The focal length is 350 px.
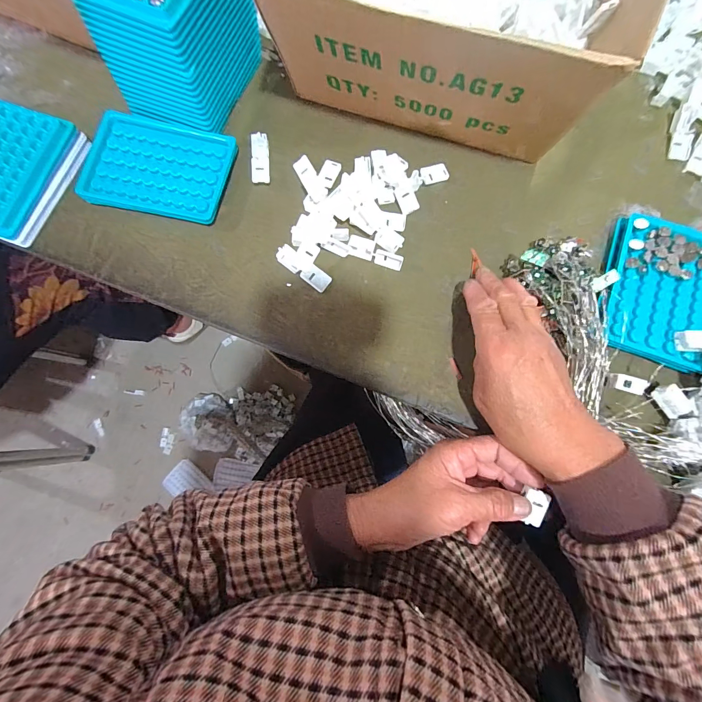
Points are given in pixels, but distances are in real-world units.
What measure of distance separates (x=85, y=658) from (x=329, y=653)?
13.0 centimetres

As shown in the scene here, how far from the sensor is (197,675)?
163 mm

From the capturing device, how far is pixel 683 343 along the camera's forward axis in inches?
11.82

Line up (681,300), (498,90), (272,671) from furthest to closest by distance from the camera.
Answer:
(681,300) → (498,90) → (272,671)

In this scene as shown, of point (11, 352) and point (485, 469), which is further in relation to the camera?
point (11, 352)

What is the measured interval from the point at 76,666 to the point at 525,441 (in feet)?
0.951

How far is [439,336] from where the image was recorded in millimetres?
325

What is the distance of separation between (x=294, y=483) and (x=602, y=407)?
11.10 inches

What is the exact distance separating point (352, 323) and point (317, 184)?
5.72 inches

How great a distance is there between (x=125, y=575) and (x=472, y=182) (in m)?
0.449

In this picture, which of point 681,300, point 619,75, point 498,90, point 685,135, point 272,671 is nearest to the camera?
point 272,671

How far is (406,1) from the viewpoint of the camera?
30.1cm

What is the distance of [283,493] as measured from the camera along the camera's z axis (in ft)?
0.908

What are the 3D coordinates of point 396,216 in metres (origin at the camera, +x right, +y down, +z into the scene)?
(0.045, -0.132, 0.341)

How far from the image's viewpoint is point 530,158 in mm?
357

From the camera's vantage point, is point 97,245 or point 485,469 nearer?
point 485,469

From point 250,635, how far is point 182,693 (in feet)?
0.133

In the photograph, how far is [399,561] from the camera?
0.319 meters

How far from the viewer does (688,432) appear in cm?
28.6

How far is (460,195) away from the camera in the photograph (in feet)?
1.177

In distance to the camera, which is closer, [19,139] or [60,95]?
[19,139]

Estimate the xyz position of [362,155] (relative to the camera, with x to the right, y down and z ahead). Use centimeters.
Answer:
(1.2, -19.9, 35.5)

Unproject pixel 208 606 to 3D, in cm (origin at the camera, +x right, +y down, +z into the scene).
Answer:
(-10.3, 18.5, 25.3)
